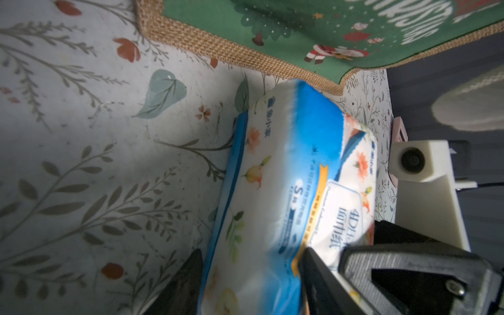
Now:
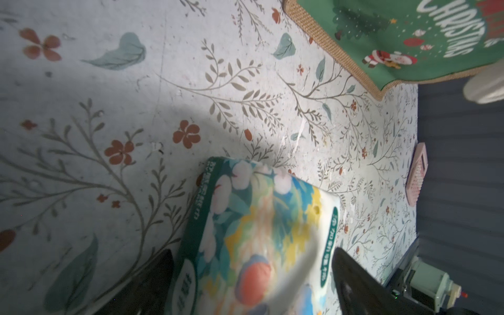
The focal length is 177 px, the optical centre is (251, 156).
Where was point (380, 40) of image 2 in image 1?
[315, 36]
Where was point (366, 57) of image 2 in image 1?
[308, 54]
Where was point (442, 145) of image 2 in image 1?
[418, 113]
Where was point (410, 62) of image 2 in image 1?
[362, 55]
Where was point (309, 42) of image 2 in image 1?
[213, 66]
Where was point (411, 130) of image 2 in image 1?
[385, 106]
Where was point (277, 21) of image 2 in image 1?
[134, 58]
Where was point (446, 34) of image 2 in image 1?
[397, 24]
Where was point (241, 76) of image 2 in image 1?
[67, 184]
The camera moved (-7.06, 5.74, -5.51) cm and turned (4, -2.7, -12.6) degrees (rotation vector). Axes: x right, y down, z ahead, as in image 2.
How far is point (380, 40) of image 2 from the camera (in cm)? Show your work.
In image 1: (315, 36)
Lens distortion: small, but non-square pixels can throw off triangulation
Depth by eye: about 20.1 cm
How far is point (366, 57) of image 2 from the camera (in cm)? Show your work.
In image 1: (308, 54)
Lens distortion: small, but non-square pixels can throw off triangulation
Depth by eye: about 24.3 cm
